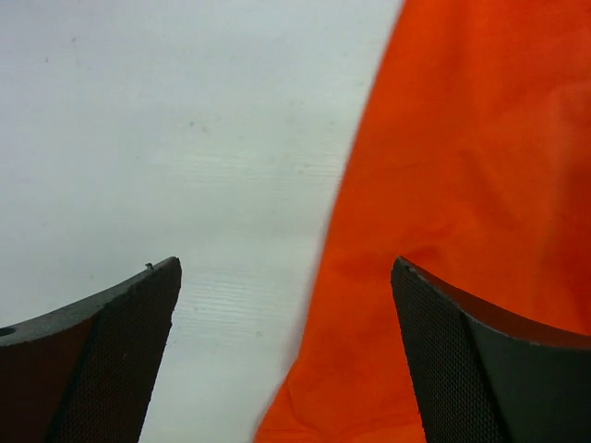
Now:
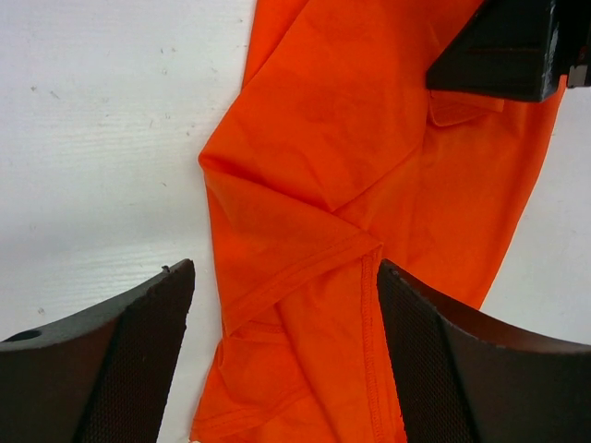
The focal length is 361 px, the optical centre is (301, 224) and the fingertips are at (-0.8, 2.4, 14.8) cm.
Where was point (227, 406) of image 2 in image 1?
[290, 423]
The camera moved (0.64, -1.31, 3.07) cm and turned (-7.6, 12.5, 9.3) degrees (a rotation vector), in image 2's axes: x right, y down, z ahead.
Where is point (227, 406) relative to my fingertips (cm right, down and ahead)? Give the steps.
Same point in image 1: (290, 423)
Lens distortion: small
With the camera's turn undone = (290, 423) rotated by (7.6, -12.5, -9.3) degrees = (241, 373)
Disparity in y = 373 - 406 = -33 px
Pixels from centre = 373 - 224 = 149 px
Depth = (focal length * move down - pixels from centre * move ahead) / disparity = (361 * (-1.31) - 149 * 3.07) / (-33) = (-472.91 - 457.43) / (-33) = -930.34 / (-33) = 28.2 cm
Right of the camera ≈ -5.8 cm
Down from the camera ≈ 14.4 cm
Offset = (right, down, depth) - fingertips = (-5.8, 14.4, 28.2) - (-0.8, 2.4, 14.8) = (-5.0, 12.0, 13.4) cm
Between the fingers? no
